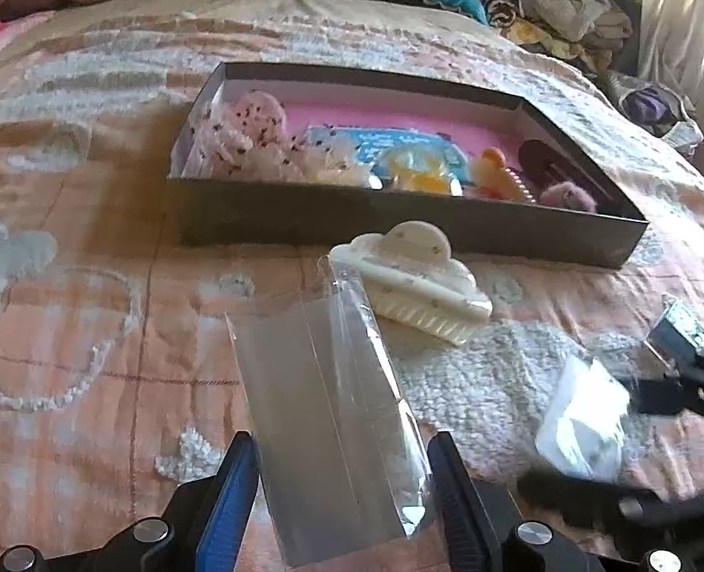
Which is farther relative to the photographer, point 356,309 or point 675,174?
point 675,174

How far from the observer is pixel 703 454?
0.614 feet

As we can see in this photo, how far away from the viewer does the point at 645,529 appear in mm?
103

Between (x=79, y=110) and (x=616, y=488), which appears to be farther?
(x=79, y=110)

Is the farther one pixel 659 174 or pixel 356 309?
pixel 659 174

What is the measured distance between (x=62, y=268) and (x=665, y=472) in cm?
32.6

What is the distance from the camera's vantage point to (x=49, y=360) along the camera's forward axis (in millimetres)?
163

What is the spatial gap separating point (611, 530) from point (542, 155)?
0.298m

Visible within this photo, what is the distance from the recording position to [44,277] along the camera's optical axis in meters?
0.196

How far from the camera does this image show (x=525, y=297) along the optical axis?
0.800 ft

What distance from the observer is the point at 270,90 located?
38.8 cm

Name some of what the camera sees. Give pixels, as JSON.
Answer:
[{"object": "clear plastic sleeve", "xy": [334, 412]}]

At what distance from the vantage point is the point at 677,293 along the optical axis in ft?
0.918

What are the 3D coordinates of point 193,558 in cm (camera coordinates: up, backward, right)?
(-4.6, -6.5, -2.7)

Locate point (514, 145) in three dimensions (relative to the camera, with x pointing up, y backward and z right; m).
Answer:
(0.137, -0.403, 0.154)

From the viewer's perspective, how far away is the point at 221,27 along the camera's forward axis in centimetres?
57.7

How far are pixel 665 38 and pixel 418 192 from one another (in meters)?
1.956

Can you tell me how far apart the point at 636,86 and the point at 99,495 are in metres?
1.876
